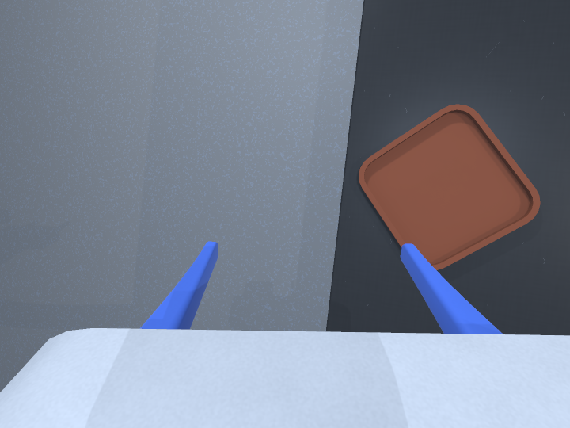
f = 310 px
Prompt: Does the tray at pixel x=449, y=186 appear on the left or right relative to the tool tip?
Response: Right.

Prompt: Which is nearer to the fingertips of the gripper, the spot at pixel x=470, y=212 or the spot at pixel x=551, y=212?
Response: The spot at pixel x=470, y=212.

Prompt: How far ahead along the tool axis is the tray from the TCP? A rough figure will do. Spell it out.
Response: Twenty-three centimetres.

Prompt: What side-to-side motion aligns the claw with the spot at pixel x=526, y=168? A rough figure will do. Spell it out.
Response: Right by twenty-seven centimetres.

